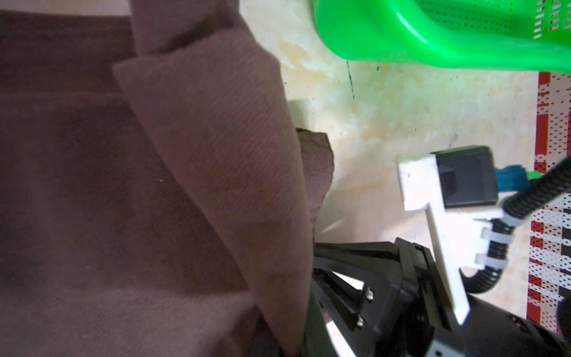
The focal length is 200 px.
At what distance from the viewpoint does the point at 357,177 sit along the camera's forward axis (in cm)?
20.6

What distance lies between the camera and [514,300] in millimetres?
365

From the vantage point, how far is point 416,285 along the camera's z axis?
0.118 m

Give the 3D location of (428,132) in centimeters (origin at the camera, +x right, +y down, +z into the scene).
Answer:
(16.7, -4.9, 23.8)

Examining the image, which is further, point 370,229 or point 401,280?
point 370,229

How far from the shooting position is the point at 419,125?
0.759 feet

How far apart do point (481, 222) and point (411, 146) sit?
0.140m

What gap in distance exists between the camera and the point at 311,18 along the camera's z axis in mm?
170

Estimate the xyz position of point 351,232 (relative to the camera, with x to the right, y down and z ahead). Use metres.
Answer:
(0.067, 0.055, 0.211)

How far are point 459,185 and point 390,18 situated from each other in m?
0.087

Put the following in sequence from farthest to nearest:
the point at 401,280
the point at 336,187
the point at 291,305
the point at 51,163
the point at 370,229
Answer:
the point at 370,229 > the point at 336,187 > the point at 401,280 > the point at 51,163 > the point at 291,305

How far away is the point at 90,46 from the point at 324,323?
6.47 inches

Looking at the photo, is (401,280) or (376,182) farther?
(376,182)

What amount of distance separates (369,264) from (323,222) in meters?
0.067

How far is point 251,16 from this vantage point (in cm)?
15.3

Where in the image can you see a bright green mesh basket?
(386, 33)

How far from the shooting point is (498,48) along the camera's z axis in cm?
10.9

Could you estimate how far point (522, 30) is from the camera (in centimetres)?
26.6
